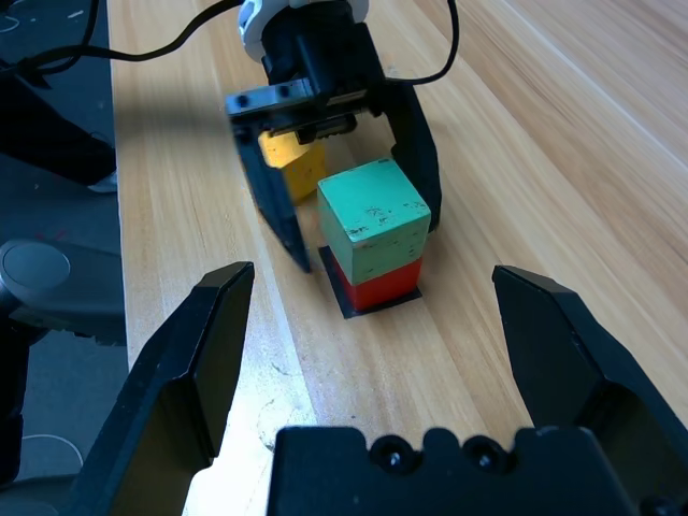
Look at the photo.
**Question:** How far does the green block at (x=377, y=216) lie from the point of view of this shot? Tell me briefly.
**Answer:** 7.9 inches from the camera.

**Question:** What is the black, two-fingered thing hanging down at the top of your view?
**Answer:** Another robot gripper

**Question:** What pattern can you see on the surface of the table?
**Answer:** Wood grain

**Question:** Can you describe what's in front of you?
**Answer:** A green block sits on top of a red one, which rests on a dark square on a wooden table. Another black gripper reaches in from the top with its fingers around the stack, and a yellow object is behind it. The dark jaws of my own gripper frame the bottom of the view, and a dark floor is visible on the left.

